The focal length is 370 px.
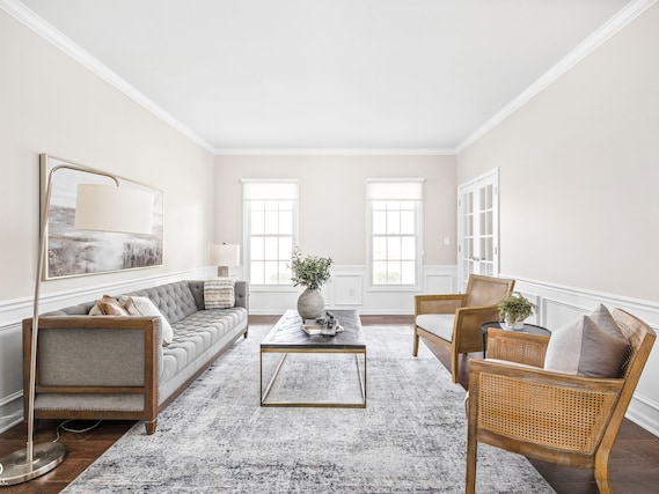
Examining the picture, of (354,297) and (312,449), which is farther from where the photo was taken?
(354,297)

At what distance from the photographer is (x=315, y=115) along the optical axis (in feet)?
14.6

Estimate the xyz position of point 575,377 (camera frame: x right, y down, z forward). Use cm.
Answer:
(106, 56, 159)

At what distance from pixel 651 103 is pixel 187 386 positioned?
12.4 feet

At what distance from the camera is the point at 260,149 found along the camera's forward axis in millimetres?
6100

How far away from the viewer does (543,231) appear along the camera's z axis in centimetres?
359

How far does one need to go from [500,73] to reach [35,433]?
4613mm

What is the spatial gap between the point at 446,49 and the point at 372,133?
225cm

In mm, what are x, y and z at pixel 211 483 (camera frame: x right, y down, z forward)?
(-598, 1193, 1842)

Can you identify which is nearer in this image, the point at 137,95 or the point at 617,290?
the point at 617,290

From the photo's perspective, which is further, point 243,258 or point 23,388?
point 243,258

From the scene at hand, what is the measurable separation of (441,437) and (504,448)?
25.0 inches

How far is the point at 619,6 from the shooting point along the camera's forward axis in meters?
2.48

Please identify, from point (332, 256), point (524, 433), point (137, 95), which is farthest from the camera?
point (332, 256)

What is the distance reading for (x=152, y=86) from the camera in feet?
12.1

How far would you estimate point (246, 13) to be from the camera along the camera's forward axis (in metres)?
2.51

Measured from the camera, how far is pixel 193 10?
2.48m

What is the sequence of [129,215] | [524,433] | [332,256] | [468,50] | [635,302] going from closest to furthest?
1. [524,433]
2. [129,215]
3. [635,302]
4. [468,50]
5. [332,256]

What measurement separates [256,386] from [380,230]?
12.3 feet

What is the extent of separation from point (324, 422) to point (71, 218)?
2510 mm

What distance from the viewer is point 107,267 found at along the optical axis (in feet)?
10.9

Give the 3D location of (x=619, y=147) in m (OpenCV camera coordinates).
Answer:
(2.07, -0.71, 2.64)

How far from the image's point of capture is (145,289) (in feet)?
11.7
